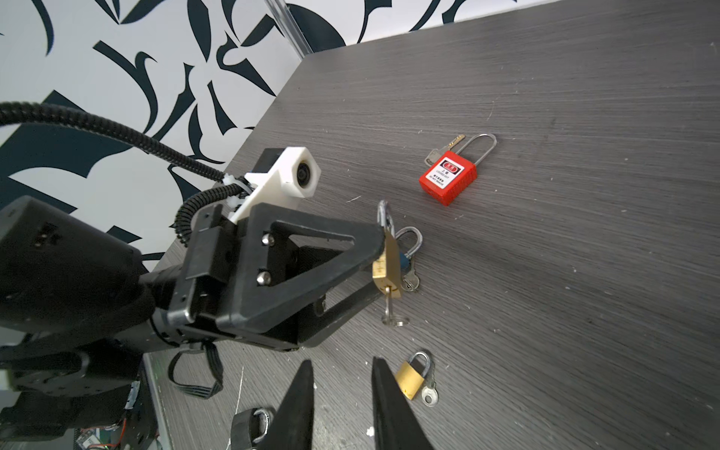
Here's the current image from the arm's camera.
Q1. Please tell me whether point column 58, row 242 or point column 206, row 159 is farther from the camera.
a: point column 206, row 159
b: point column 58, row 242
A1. a

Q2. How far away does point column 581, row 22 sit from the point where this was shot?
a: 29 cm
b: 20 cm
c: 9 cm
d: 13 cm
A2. a

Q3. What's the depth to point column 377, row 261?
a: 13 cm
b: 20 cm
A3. a

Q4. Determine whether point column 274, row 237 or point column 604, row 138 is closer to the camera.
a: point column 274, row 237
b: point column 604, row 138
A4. a

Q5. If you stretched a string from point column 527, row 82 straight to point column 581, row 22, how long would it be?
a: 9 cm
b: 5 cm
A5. a

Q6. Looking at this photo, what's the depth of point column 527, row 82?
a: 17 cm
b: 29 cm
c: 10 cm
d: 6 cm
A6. b

